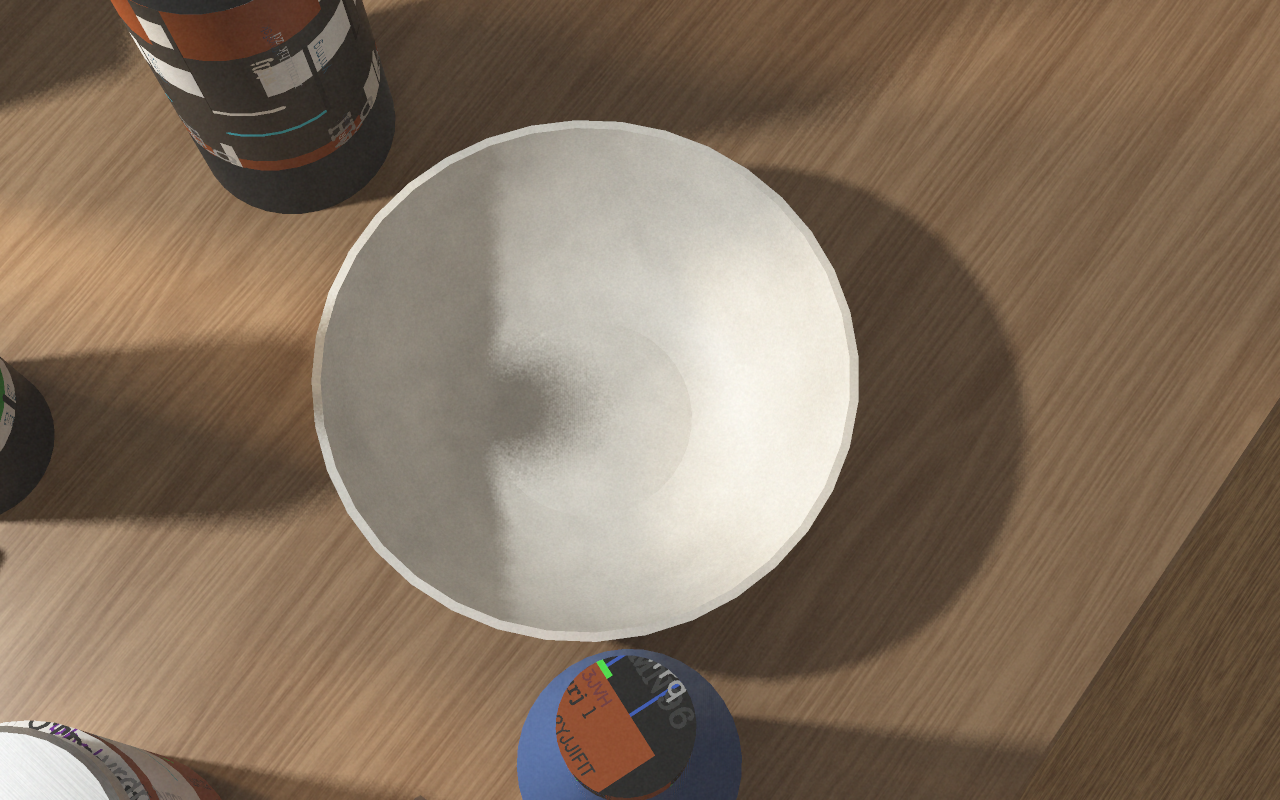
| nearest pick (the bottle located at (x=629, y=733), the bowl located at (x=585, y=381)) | The bottle |
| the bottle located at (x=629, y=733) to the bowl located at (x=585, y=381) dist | 27.3 centimetres |
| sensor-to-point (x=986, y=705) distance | 58.5 centimetres |
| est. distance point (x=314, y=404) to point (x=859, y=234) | 21.9 centimetres |
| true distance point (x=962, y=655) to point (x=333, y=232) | 28.2 centimetres |
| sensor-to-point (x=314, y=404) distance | 55.3 centimetres |
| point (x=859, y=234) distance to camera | 63.6 centimetres |
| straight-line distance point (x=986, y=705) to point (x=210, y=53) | 34.0 centimetres |
